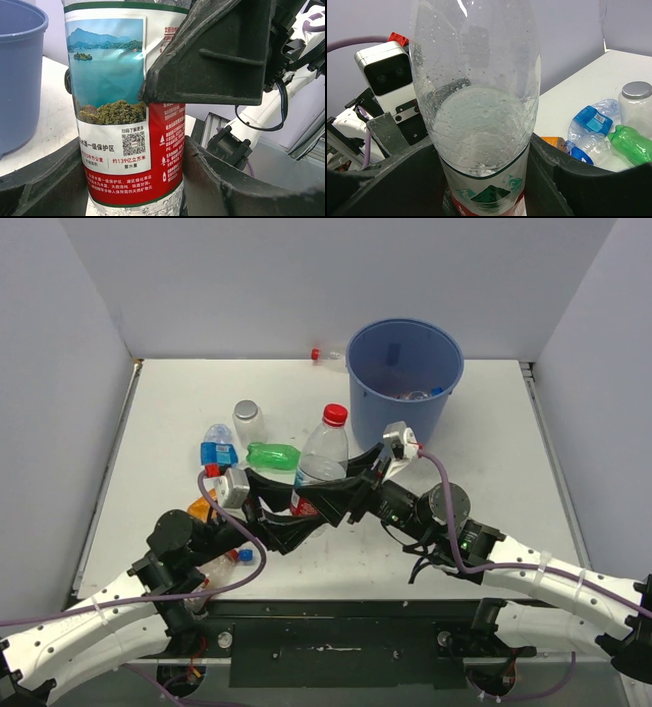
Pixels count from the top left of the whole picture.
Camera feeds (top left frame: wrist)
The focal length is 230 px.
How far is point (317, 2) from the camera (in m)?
0.383
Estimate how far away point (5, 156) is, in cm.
48.2
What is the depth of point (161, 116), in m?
0.100
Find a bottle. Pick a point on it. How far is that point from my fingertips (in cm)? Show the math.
Where the fingertips would meet: pixel (136, 139), depth ≈ 14.9 cm
Bottle: pixel (125, 111), depth ≈ 9.2 cm
Ahead = object depth - fingertip depth = 9.2 - 14.9 = -5.7 cm
Right of the fingertips ≈ -0.2 cm
Down from the fingertips ≈ -1.8 cm
Total distance = sqrt(ahead^2 + right^2 + down^2) = sqrt((-5.7)^2 + (-0.2)^2 + (-1.8)^2) = 6.0 cm
